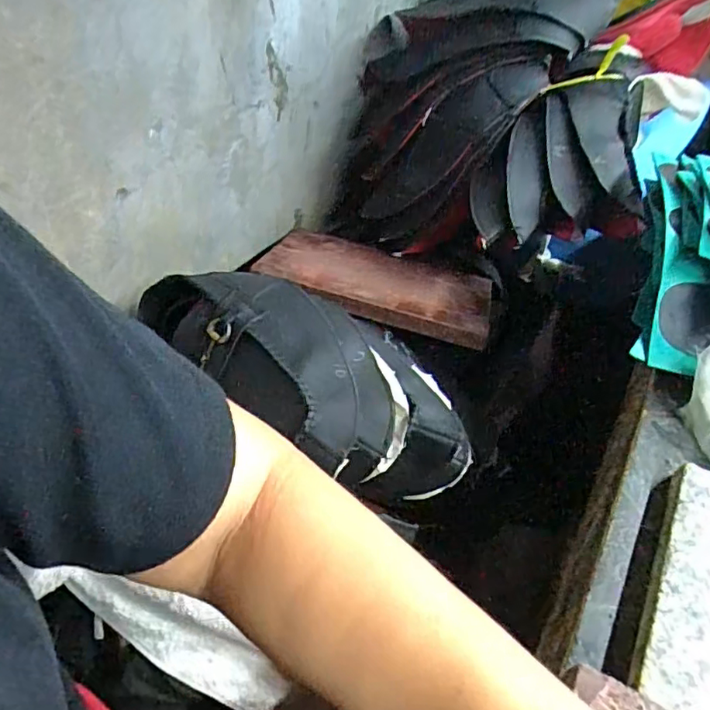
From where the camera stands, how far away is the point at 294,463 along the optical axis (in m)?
0.268

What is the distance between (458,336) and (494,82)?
0.954ft

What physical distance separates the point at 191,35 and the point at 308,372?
319mm

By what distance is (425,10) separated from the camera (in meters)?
0.749

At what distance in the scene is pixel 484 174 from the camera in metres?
0.683

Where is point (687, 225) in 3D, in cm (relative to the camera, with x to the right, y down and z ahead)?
(28.9, -11.2, 50.3)

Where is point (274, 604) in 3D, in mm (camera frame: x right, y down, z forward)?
(-34, 105, 243)

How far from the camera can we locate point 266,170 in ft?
2.294

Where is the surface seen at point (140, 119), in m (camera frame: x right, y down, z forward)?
(-0.191, -0.209, 0.515)

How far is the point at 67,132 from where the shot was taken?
45.3 cm

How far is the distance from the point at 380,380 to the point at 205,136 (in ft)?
1.030

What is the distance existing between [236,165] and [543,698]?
1.919 feet

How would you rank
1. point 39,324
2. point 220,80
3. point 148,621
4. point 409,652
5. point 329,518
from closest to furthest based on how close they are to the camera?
point 39,324
point 409,652
point 329,518
point 148,621
point 220,80

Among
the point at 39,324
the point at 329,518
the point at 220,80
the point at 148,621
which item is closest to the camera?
the point at 39,324

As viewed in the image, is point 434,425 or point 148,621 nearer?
point 148,621

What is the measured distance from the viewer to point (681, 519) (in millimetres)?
358

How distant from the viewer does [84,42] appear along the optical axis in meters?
0.429

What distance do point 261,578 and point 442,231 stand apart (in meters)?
0.574

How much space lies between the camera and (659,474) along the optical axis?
1.312 ft

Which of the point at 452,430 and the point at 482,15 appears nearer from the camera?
the point at 452,430

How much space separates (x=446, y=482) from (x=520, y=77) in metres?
0.468

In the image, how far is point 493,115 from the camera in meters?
0.664

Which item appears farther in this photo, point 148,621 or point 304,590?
point 148,621
